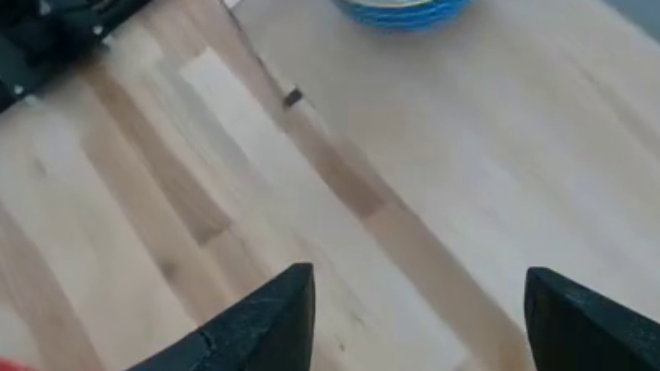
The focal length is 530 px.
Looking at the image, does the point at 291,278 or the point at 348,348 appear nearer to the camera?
the point at 291,278

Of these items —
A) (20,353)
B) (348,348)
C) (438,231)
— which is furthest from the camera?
(20,353)

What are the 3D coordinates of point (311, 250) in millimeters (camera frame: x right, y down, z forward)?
(-16, 60, 488)

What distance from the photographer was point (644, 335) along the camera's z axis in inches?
2.72

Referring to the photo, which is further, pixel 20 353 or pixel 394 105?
pixel 20 353

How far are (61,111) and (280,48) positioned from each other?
34.2cm

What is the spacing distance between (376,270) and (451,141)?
176 millimetres

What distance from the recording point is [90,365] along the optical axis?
1.629ft

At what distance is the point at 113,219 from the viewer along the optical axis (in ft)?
1.786

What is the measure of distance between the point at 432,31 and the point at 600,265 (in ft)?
0.618

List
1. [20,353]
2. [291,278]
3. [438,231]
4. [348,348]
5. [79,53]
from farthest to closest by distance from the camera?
[79,53] > [20,353] > [348,348] > [438,231] > [291,278]

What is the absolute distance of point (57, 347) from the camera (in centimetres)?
50.9

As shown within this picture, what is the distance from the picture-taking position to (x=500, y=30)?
352 millimetres

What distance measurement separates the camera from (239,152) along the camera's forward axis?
1.774ft

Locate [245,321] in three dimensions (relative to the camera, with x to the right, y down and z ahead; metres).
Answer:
(-0.012, 0.020, 0.079)

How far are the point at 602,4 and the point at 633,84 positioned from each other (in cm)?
6.4

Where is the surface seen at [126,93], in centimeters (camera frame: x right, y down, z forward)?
(-21.9, -9.9, 59.6)

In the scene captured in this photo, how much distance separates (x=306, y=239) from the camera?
493 mm

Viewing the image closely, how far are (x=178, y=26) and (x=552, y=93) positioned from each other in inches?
17.24

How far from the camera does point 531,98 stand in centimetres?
32.9

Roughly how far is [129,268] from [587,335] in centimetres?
50.4

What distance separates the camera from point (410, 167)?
0.331 meters
